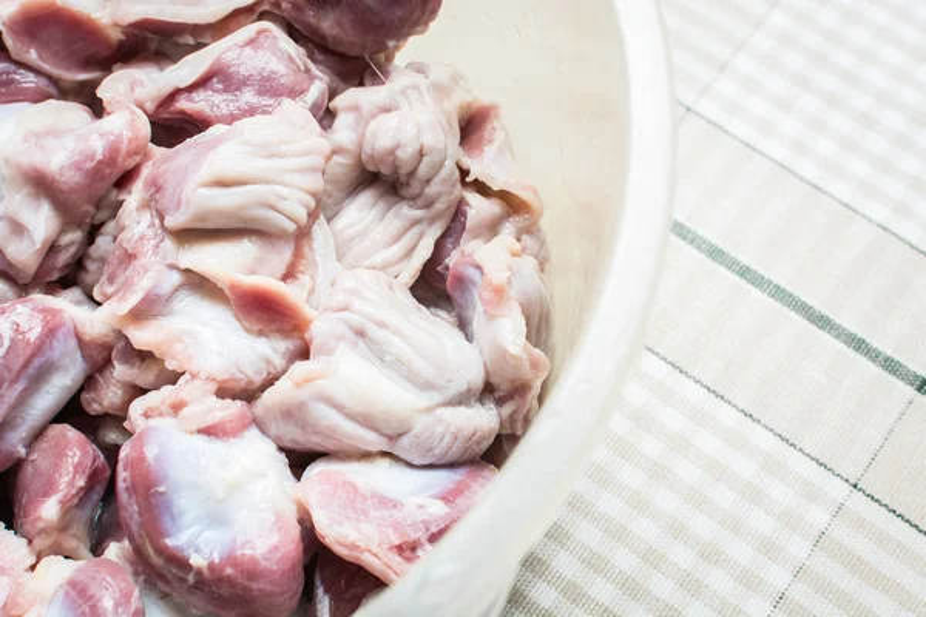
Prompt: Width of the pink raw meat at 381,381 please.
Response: ~46 mm

